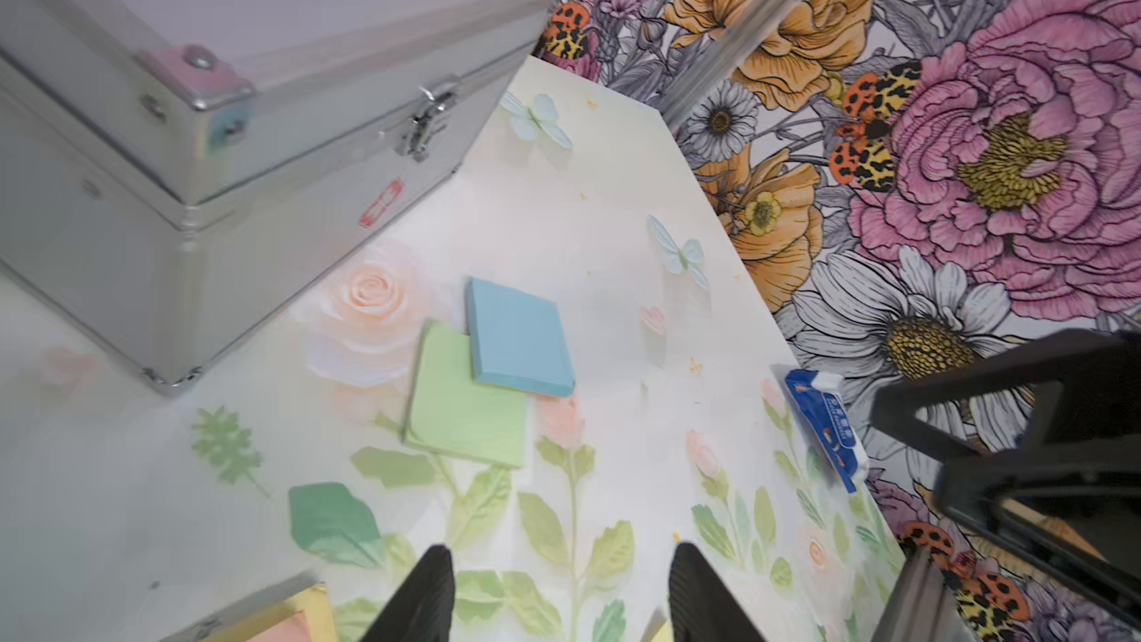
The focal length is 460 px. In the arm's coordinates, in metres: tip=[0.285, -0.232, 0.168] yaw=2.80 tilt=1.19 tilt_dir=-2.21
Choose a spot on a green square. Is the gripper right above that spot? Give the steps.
Green square: pixel (466, 415)
Going straight down, the gripper lands at: (347, 621)
Gap right in the picture: about 0.043 m
Gap up in the picture: about 0.103 m
Picture right, in the arm's axes = (cos(yaw), sin(yaw)) = (cos(2.80), sin(2.80)) = (-0.942, 0.335)
Picture up, in the arm's axes = (-sin(yaw), cos(yaw)) = (-0.335, -0.942)
Move = gap right * picture right + gap up * picture up = 0.043 * (-0.942, 0.335) + 0.103 * (-0.335, -0.942) = (-0.075, -0.083) m
New position = tip + move = (0.285, -0.232) + (-0.075, -0.083) = (0.210, -0.315) m
Length of the move = sqrt((-0.075)^2 + (-0.083)^2) = 0.112 m
Lined up (within 0.02 m)? 0.112 >= 0.02, so no
